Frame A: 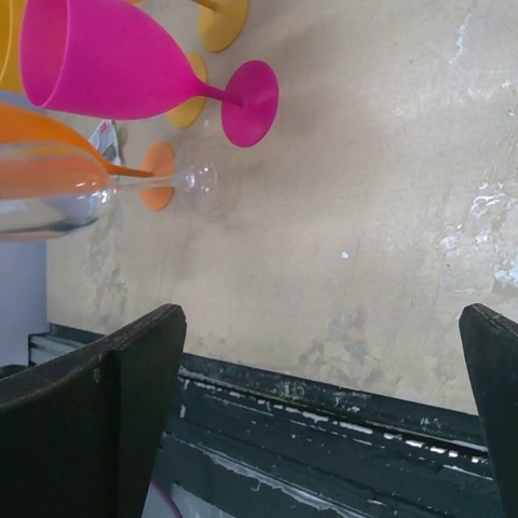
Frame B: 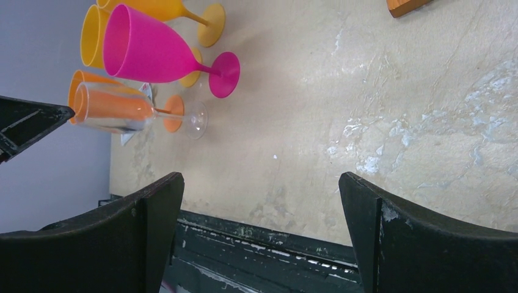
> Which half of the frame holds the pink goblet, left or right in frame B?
left
